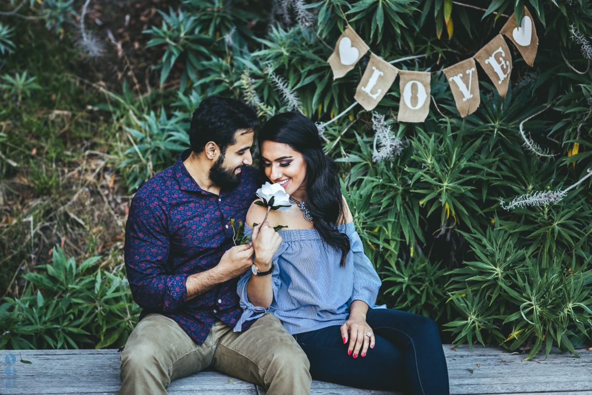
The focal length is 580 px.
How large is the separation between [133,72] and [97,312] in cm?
227

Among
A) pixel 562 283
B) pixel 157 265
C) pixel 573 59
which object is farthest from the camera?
pixel 573 59

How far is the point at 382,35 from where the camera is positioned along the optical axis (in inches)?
139

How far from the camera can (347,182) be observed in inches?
136

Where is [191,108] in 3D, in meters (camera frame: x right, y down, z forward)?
(-0.74, -0.63, 4.11)

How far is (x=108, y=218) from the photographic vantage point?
412 cm

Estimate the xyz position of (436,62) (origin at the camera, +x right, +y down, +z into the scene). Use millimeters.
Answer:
(896, -861, 3680)

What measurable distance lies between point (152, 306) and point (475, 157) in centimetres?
196

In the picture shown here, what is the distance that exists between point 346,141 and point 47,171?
223 cm

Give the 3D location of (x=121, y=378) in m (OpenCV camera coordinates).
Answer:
(-0.63, 0.65, 2.08)

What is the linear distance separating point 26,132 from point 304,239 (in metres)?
2.81

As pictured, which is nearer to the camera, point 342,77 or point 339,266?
point 339,266

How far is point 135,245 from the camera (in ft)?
7.52

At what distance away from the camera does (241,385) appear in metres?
2.38

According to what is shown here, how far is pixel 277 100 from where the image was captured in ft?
12.5

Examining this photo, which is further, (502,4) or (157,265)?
(502,4)

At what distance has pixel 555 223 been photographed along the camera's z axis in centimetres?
293

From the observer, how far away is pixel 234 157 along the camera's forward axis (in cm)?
246

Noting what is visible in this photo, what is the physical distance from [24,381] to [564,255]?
2.58 meters

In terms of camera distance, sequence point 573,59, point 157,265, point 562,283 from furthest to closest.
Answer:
point 573,59 → point 562,283 → point 157,265

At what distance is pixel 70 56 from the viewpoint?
482cm

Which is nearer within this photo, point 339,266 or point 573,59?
point 339,266

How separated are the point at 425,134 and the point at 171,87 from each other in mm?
2378
